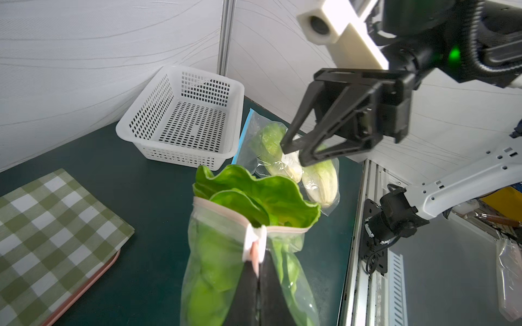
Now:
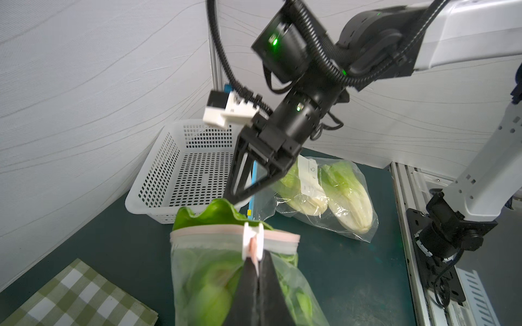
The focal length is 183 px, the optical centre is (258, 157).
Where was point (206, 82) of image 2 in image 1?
[212, 34]
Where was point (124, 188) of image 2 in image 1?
[113, 117]
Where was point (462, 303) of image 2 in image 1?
[383, 274]
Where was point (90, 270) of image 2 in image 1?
[74, 181]
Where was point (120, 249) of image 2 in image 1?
[104, 171]
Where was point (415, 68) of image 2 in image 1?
moved
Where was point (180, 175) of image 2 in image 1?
[171, 120]
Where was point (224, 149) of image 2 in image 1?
[218, 107]
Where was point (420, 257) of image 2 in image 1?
[364, 236]
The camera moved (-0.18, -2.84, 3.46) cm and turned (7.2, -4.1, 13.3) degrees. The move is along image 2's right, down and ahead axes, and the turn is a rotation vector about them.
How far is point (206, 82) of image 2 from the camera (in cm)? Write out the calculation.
Same point in image 1: (212, 34)
Lens distortion: small, but non-square pixels can throw off triangulation
Depth ~ 75.7 cm
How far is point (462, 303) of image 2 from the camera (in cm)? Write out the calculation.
Same point in image 1: (383, 274)
Lens distortion: small, but non-square pixels can throw off triangulation
Depth ~ 35.5 cm
